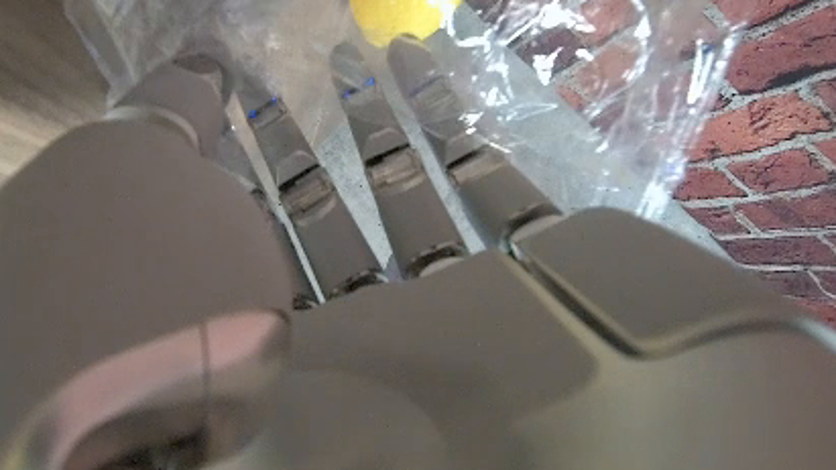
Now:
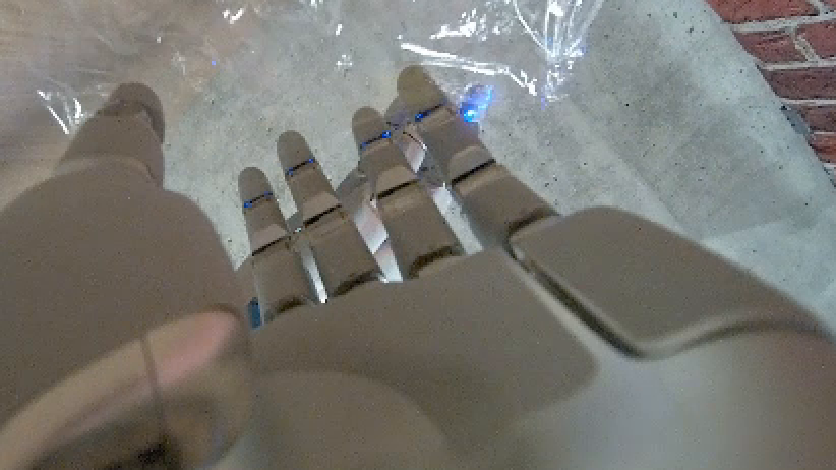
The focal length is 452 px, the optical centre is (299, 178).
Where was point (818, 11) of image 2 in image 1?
[746, 193]
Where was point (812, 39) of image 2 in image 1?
[749, 215]
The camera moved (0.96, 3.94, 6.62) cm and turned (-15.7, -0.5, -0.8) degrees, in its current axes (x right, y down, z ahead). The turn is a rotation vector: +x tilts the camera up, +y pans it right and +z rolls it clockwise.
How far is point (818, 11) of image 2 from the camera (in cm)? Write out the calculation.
In image 1: (746, 193)
Lens distortion: small, but non-square pixels can throw off triangulation
Estimated depth ≈ 51.8 cm
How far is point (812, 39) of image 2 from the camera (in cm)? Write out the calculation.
In image 1: (749, 215)
Lens distortion: small, but non-square pixels can throw off triangulation
Estimated depth ≈ 54.8 cm
